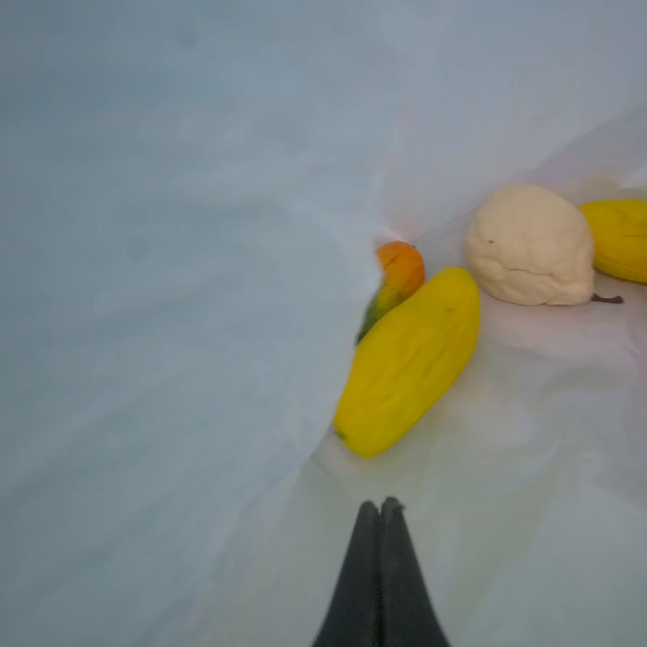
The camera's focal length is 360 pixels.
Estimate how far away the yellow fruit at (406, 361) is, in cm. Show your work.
Actual span ≈ 11.4 cm
Edges: (338, 433), (477, 287)
Span in pixels = √((477 − 338)² + (433 − 287)²) = 202 px
Distance from the camera = focal length × actual span ÷ span in pixels = 360 × 11.4 ÷ 202 = 20.3 cm
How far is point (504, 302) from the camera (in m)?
0.261
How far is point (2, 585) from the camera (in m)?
0.213
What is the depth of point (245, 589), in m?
0.183
